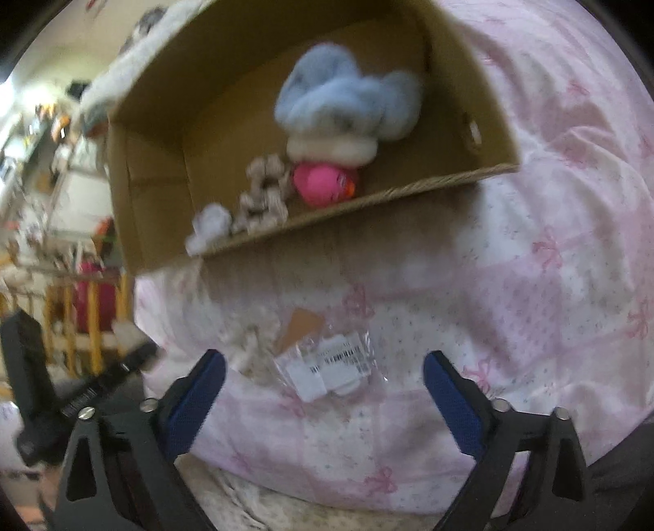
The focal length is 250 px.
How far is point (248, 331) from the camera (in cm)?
18.0
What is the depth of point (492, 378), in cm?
11.7
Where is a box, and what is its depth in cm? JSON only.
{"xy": [368, 200], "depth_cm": 8.8}
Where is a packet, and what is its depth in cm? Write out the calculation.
Location: (331, 362)
Edges: (317, 399), (334, 320)
Apparent size = √((334 − 317)² + (399 − 320)²) = 81 px
True size ≈ 5.5 cm
Distance from the camera = focal length × true size ÷ apparent size = 250 × 5.5 ÷ 81 = 17.0 cm
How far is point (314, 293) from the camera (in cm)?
17.6
